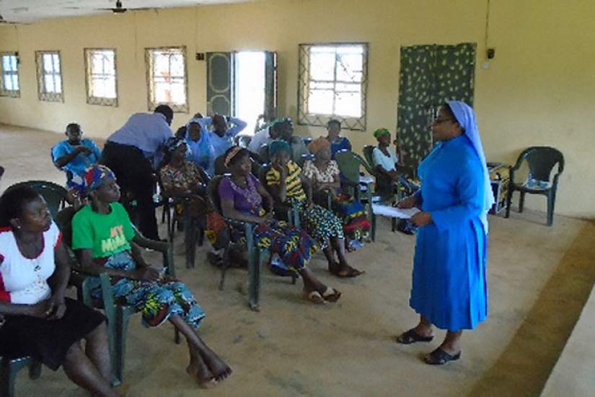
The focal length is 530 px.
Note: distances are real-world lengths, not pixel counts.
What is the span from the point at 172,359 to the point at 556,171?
16.5 ft

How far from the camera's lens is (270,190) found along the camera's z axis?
3939 mm

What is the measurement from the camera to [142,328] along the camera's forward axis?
10.2 feet

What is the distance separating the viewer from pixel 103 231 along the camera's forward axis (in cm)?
263

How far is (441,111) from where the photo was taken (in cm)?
258

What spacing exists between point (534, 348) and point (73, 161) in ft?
13.5

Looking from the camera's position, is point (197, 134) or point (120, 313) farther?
point (197, 134)

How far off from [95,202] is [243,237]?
1141 mm

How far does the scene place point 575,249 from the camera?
190 inches

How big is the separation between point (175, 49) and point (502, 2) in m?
5.97

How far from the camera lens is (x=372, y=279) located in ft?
13.0

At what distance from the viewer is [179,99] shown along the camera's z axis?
10.0 metres

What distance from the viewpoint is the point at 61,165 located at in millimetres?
4918

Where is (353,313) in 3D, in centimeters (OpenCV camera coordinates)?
(35, 73, 337)

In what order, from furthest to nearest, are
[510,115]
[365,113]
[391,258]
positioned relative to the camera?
1. [365,113]
2. [510,115]
3. [391,258]

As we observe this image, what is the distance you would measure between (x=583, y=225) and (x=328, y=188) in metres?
3.12

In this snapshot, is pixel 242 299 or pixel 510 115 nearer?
pixel 242 299

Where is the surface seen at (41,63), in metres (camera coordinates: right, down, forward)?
(-6.43, -3.40, 13.38)

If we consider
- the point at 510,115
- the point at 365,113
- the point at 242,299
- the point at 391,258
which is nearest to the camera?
the point at 242,299

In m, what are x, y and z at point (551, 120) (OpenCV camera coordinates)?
(2.87, -0.89, 6.02)

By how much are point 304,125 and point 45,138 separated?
6.90 meters

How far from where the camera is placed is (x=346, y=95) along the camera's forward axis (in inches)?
305

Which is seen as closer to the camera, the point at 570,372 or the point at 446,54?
the point at 570,372
